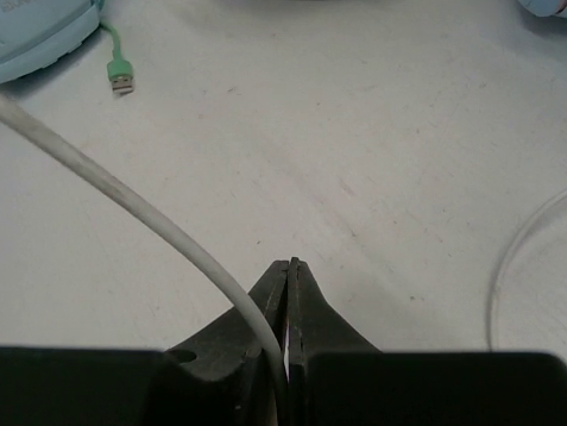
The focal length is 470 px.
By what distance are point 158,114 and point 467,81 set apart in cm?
17.9

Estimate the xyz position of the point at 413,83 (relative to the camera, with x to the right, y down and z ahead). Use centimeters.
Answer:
(6.6, -6.6, 23.4)

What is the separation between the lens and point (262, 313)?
99 millimetres

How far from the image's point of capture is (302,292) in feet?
0.372

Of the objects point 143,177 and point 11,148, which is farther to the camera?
point 11,148

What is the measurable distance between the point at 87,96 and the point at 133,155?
3.01 inches

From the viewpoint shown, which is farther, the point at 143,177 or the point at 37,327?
the point at 143,177

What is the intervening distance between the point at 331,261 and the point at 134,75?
0.656 ft

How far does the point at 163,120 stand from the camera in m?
0.286

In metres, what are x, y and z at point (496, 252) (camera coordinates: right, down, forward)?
(0.085, 0.016, 0.180)

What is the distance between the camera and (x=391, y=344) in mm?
177

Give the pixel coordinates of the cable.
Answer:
(102, 177)

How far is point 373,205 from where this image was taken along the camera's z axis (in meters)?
0.209

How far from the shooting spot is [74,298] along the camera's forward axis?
0.243 m

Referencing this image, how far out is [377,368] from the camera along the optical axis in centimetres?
3.3

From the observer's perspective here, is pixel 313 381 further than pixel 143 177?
No

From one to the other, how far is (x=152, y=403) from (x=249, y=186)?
207 millimetres

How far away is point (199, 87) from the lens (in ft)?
0.948
